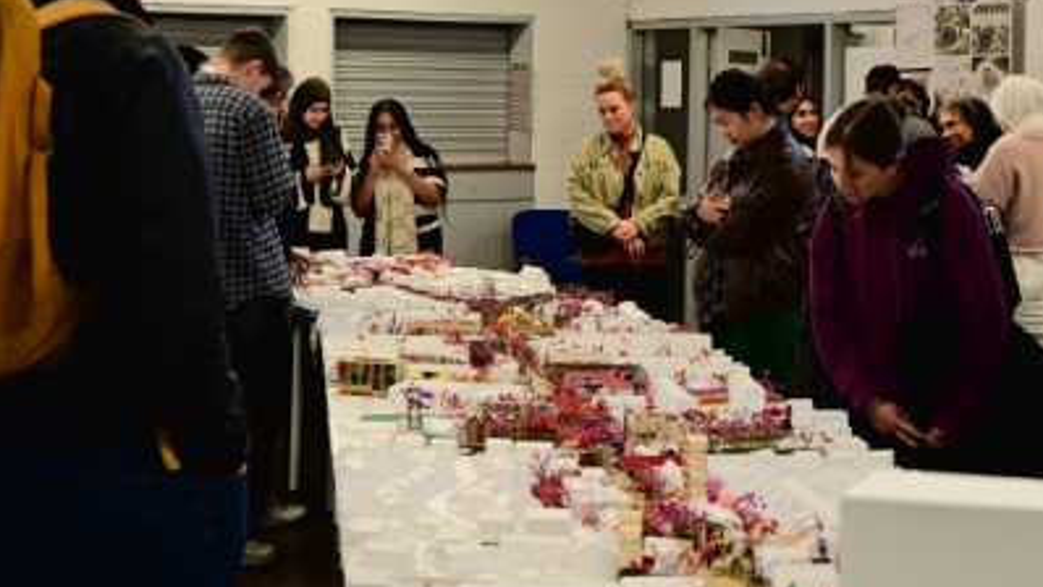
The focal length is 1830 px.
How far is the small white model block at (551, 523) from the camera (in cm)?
285.4
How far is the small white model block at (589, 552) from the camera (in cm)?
270.3
